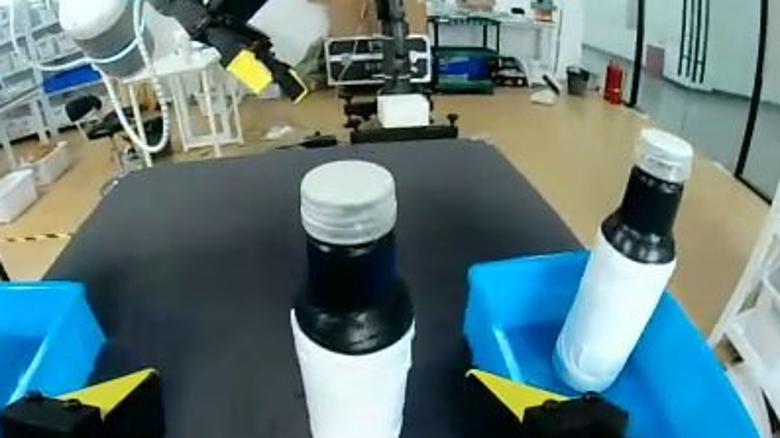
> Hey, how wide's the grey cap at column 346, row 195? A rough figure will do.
4 centimetres
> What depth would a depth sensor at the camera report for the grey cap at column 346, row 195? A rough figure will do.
16 centimetres
